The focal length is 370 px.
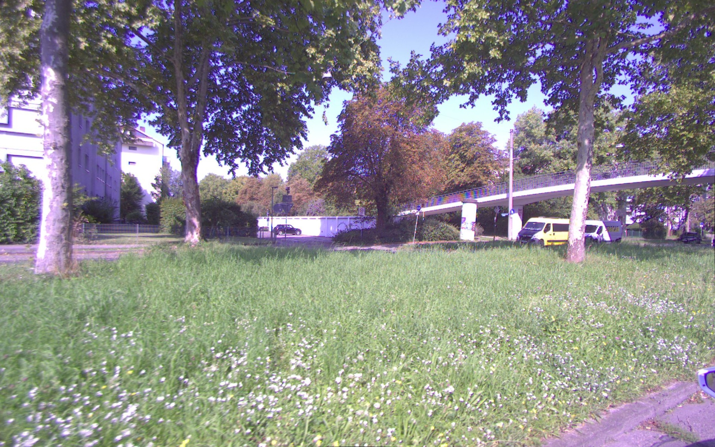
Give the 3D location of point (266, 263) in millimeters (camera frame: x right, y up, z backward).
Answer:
(-1833, -692, -7181)

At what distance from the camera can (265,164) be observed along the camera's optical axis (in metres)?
25.1

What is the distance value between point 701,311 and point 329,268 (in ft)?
18.3

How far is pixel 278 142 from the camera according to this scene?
66.1 feet

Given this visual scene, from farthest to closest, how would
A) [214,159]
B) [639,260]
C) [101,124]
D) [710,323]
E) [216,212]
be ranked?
[216,212]
[214,159]
[101,124]
[639,260]
[710,323]

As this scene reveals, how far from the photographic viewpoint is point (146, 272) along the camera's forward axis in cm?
646

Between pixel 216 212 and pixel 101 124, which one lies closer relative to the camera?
pixel 101 124

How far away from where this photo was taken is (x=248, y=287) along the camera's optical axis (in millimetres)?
5402

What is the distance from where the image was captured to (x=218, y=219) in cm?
2693

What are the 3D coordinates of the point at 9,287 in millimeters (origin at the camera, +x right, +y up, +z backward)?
(-4076, -682, -4266)

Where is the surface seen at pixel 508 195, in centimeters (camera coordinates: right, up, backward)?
(1560, 308, -3845)

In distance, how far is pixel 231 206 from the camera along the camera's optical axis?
3303 cm

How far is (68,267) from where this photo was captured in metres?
5.69

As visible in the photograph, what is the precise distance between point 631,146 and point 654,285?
16292mm

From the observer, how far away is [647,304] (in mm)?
5155

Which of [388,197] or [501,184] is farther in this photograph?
[501,184]

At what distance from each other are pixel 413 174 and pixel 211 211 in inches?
645

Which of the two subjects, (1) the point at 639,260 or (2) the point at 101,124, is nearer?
(1) the point at 639,260

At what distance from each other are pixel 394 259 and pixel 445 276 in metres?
3.07

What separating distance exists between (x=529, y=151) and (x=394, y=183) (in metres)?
28.8

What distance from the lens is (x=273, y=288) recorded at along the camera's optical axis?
5.10 meters

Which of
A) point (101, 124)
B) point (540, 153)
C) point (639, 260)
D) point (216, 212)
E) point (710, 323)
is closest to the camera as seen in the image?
point (710, 323)

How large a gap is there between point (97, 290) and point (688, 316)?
7626 mm
